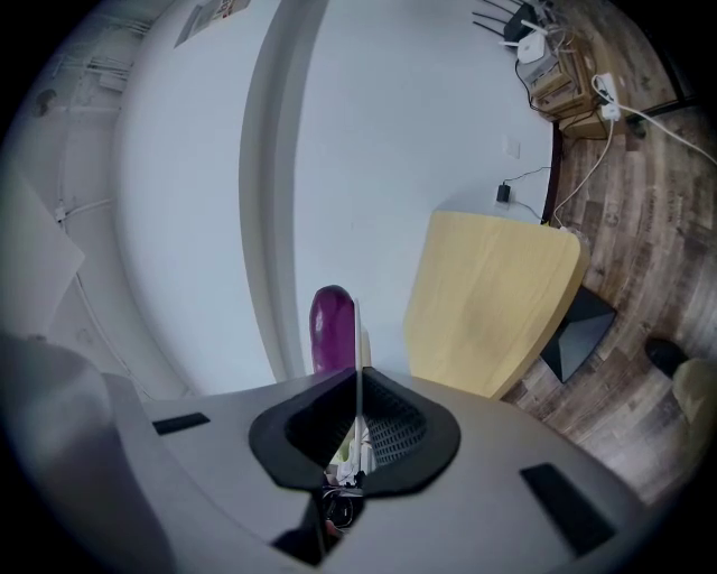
closer to camera: the table or the spot at pixel (210,253)?
It's the table.

Find the eggplant and give the pixel.
(333,329)

What is the direct line distance between the spot at pixel (440,361) and the spot at pixel (431,342), in cm?
It's about 9.3 centimetres.

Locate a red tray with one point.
I can't answer that: there isn't a red tray in the photo.

